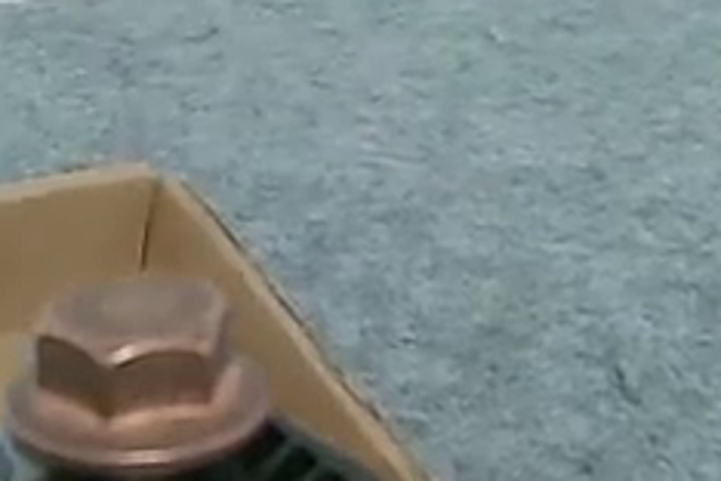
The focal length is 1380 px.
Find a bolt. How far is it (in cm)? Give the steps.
Pixel: (140, 380)
Opposite edges: (138, 275), (138, 470)
Apparent size = 470 - 275 = 195 px
True size ≈ 1.7 cm
Depth = focal length * true size / apparent size = 1380 * 1.7 / 195 = 12.0 cm
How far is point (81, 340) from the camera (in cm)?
11.1
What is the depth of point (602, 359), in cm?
38.1
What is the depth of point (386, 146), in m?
0.45
